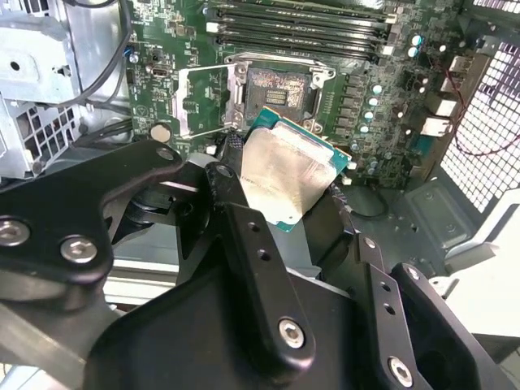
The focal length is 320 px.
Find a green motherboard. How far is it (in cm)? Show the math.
Pixel: (349, 69)
Edges: (130, 94), (438, 94)
Size in pixels = 438 - 130 = 308 px
Actual size ≈ 29.0 cm
Depth = focal length × actual size / size in pixels = 320 × 29.0 / 308 = 30.1 cm
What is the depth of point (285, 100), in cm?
31.1
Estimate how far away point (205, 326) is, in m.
0.063
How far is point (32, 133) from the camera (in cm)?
27.1
